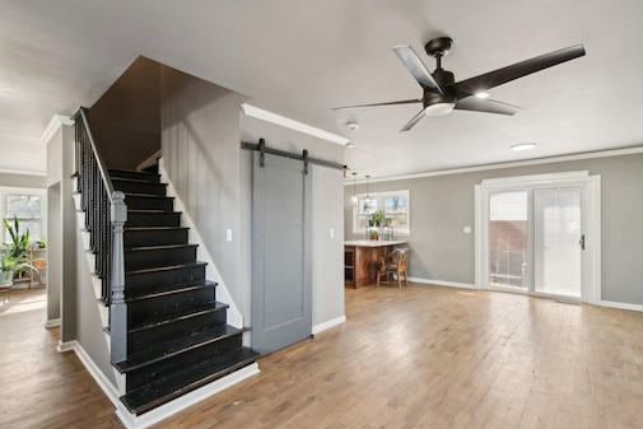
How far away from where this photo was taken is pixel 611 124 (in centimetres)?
368

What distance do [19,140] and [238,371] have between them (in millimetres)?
4694

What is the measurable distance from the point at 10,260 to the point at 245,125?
6.12 m

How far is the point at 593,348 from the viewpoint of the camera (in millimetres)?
3301

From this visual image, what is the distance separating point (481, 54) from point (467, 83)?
433 mm

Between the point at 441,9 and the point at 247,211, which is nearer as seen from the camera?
the point at 441,9

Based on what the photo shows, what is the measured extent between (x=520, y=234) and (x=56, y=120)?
7.30m

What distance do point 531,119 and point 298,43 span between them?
2.89 metres

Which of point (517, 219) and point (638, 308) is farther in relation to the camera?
point (517, 219)

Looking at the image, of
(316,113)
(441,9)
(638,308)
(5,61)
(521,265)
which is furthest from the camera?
(521,265)

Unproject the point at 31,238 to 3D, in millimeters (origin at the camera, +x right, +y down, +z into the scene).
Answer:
(-6411, 552, 6952)

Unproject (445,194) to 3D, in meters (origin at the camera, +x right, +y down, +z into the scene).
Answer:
(2.74, -0.44, 6.86)

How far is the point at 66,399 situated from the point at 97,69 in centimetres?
260

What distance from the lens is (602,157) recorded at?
5.01m

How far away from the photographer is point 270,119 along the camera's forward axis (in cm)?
344

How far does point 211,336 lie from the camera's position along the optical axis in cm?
280

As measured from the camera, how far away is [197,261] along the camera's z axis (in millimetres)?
3437

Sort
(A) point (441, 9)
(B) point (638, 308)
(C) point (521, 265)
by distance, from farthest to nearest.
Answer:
(C) point (521, 265) > (B) point (638, 308) > (A) point (441, 9)

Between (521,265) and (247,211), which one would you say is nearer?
(247,211)

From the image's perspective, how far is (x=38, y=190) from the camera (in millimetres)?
7044

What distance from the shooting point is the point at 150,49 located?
7.12 feet

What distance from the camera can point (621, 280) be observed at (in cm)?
482

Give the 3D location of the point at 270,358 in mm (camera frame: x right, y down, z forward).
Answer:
(-522, 1488, 3148)
